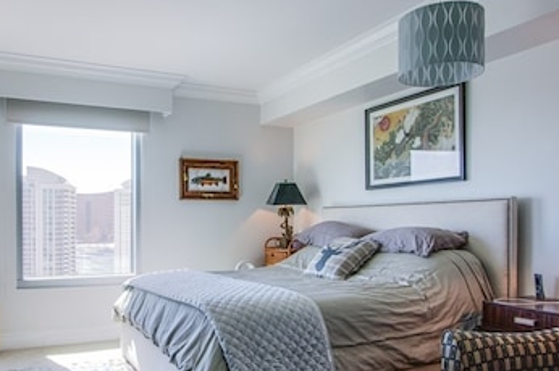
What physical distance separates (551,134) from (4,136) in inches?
164

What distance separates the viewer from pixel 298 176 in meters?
5.70

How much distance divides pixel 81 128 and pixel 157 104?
0.75 m

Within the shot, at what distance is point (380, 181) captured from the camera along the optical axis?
4.50m

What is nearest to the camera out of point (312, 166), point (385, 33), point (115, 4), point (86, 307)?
point (115, 4)

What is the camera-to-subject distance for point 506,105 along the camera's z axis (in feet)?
11.7

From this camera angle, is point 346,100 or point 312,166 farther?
point 312,166

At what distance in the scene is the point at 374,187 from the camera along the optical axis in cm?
458

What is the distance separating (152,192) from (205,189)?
22.1 inches

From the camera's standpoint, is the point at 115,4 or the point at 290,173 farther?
the point at 290,173

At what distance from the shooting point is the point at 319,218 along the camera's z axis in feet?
17.3

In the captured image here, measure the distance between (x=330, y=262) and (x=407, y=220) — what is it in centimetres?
76

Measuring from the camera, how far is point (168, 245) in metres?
5.03

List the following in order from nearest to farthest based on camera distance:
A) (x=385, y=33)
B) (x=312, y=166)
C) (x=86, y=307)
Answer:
1. (x=385, y=33)
2. (x=86, y=307)
3. (x=312, y=166)

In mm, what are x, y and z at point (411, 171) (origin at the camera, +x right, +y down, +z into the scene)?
(1014, -95, 4203)

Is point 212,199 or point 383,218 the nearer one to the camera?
point 383,218

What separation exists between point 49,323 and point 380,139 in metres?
3.38

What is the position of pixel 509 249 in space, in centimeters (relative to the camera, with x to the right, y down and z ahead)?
(141, 41, 335)

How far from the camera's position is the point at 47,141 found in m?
4.63

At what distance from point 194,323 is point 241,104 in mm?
3395

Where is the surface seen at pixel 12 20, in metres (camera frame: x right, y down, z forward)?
(-1.84, -1.13, 3.42)

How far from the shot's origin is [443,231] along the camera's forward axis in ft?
11.8

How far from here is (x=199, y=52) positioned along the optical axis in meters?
4.22
